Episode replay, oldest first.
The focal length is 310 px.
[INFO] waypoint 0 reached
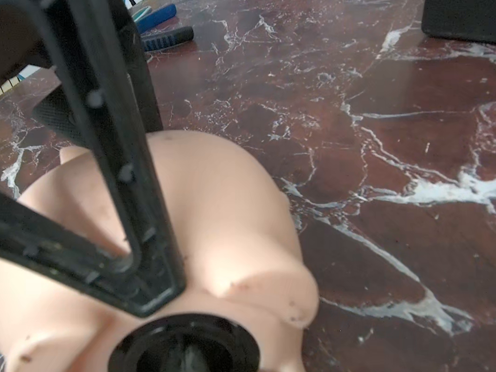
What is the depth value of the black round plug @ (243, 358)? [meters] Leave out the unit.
0.094
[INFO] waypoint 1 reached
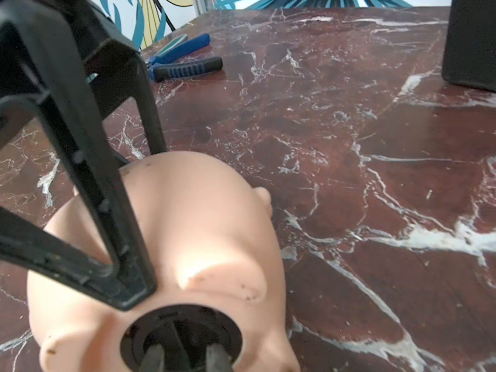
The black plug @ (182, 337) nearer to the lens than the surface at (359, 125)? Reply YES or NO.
YES
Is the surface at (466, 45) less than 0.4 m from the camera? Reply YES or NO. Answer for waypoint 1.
YES
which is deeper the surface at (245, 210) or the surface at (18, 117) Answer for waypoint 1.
surface at (245, 210)
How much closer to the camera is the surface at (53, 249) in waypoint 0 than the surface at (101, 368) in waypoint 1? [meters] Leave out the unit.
0.046
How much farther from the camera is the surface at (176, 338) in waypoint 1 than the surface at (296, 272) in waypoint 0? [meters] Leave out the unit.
0.023
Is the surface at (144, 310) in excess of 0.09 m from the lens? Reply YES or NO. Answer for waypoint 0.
NO
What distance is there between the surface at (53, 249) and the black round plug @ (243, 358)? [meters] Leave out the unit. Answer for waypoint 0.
0.062
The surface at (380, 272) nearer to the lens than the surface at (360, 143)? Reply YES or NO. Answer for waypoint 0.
YES
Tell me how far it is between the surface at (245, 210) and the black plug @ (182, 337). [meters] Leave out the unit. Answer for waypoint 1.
0.050
